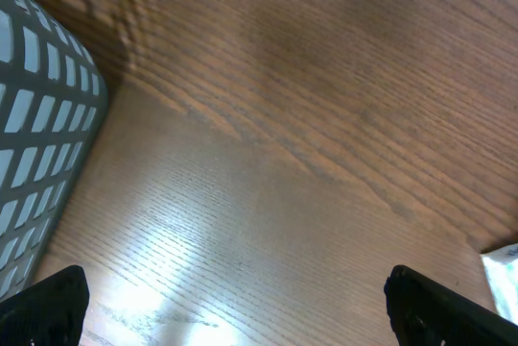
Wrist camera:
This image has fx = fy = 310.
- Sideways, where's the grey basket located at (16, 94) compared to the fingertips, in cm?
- 10.8 centimetres left, roughly.
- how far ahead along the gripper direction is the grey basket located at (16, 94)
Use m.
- It's 0.084 metres.
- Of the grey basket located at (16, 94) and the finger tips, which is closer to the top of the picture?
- The grey basket located at (16, 94) is nearer the top of the picture than the finger tips.
